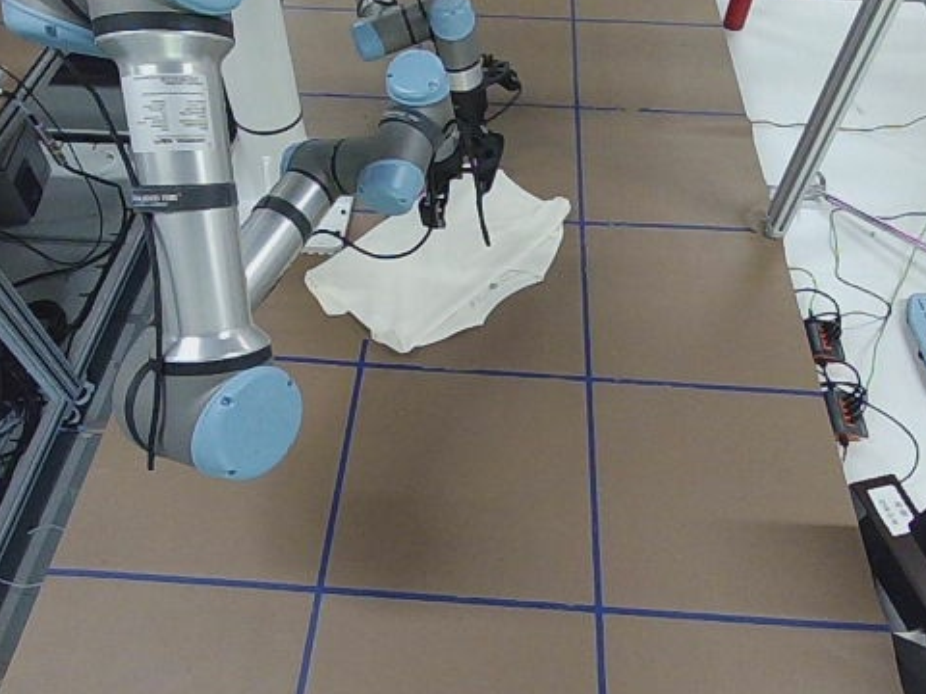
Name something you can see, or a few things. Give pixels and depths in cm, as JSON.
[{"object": "red cylinder bottle", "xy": [739, 4], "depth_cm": 205.0}]
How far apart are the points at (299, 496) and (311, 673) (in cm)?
26.6
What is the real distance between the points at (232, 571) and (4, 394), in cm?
143.0
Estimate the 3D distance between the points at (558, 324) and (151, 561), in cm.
77.9
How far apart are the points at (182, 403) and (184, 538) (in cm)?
46.9
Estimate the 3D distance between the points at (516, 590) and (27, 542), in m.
1.58
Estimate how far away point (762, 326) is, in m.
1.30
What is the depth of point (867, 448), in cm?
127.5
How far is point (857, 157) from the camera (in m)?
1.76
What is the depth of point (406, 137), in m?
0.87
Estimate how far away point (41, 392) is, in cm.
203.7
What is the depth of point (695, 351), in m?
1.27
